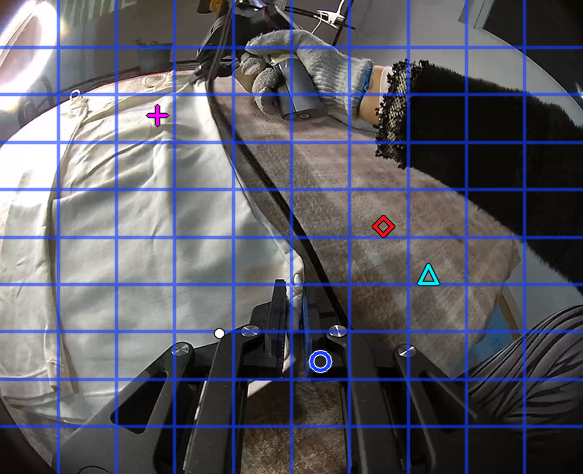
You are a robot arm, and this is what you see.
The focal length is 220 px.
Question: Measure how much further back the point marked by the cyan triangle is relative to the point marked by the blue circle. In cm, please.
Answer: 12.2

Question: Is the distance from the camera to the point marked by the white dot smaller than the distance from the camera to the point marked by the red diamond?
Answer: Yes

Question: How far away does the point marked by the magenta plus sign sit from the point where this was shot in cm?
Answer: 22.9

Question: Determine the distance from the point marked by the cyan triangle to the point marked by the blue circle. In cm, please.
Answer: 17.4

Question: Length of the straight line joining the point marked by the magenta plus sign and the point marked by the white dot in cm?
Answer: 27.6

